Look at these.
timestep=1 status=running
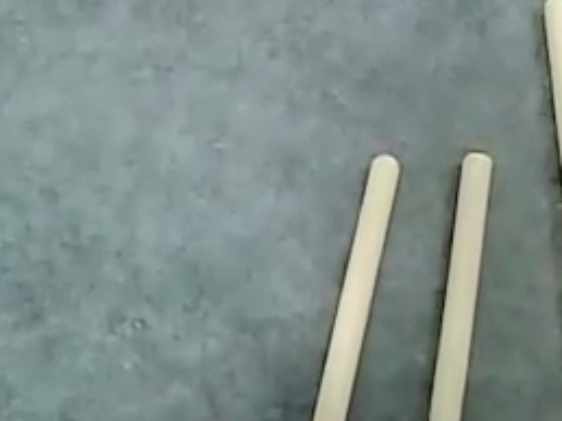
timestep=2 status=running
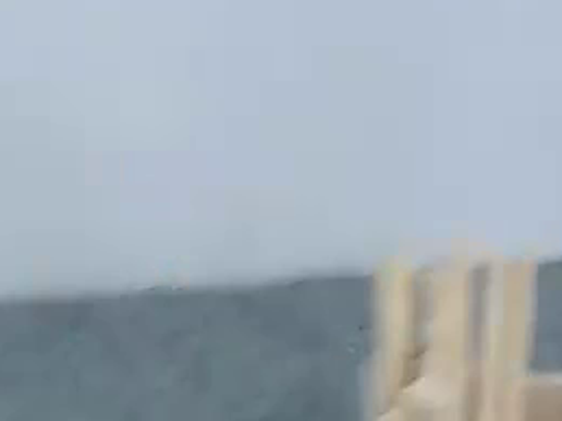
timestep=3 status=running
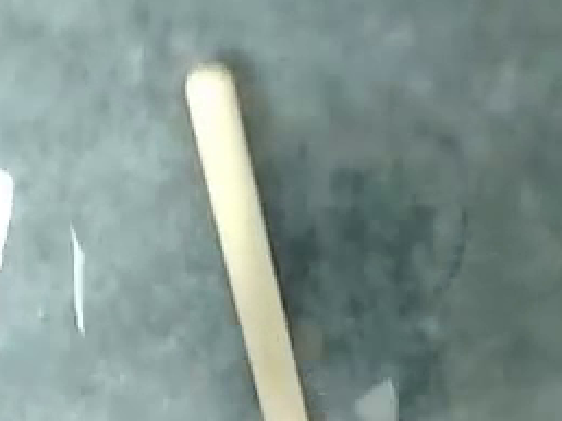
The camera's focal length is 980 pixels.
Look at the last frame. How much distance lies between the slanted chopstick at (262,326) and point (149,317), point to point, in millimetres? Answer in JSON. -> {"answer_mm": 15}
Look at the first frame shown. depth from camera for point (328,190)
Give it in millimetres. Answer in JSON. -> {"answer_mm": 188}
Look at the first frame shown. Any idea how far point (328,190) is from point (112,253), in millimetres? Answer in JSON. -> {"answer_mm": 43}
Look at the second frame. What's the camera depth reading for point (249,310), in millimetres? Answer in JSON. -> {"answer_mm": 502}
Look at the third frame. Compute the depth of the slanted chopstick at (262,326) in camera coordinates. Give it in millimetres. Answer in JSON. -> {"answer_mm": 130}
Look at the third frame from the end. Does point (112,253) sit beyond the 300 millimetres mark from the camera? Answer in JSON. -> {"answer": false}
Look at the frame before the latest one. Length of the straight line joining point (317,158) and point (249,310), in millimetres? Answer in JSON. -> {"answer_mm": 85}
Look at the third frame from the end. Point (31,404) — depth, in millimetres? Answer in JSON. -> {"answer_mm": 166}
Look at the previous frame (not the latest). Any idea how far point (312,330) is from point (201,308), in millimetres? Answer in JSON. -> {"answer_mm": 58}
